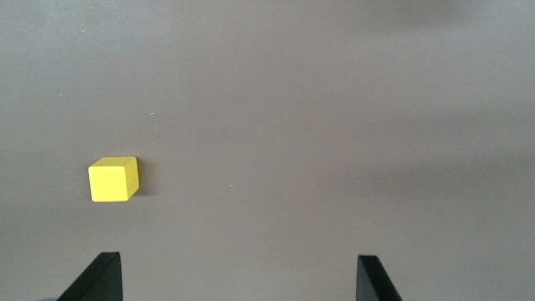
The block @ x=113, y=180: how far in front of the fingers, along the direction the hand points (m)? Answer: 0.360
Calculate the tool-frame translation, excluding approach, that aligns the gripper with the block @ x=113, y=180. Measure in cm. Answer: left by 19.2, then down by 6.3
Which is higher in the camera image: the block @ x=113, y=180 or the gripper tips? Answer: the block @ x=113, y=180
